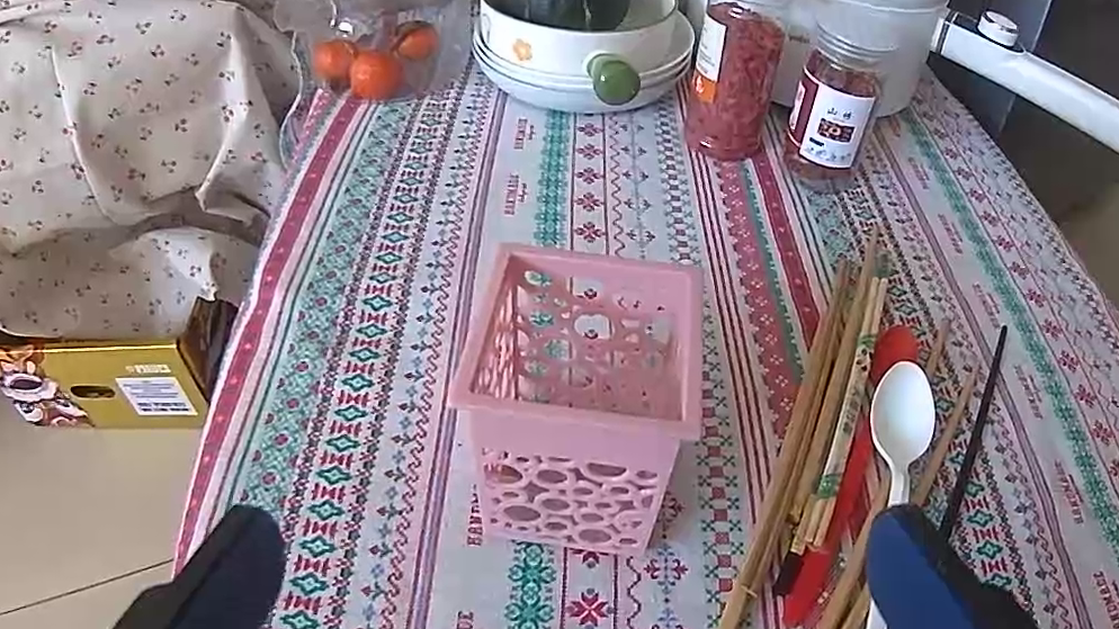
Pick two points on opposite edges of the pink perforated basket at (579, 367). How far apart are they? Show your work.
Actual span ≈ 11.6 cm
Edge pixels: (559, 544), (595, 256)
Span in the image = √((595 − 559)² + (544 − 256)²) = 290 px
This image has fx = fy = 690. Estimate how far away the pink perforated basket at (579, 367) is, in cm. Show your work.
Depth = focal length × actual span / span in the image = 690 × 11.6 / 290 = 27.6 cm
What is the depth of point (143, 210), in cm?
57.8
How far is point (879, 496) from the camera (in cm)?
29.5
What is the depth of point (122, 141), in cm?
51.2
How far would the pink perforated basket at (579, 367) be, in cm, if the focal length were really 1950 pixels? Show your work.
Depth = focal length × actual span / span in the image = 1950 × 11.6 / 290 = 78.0 cm
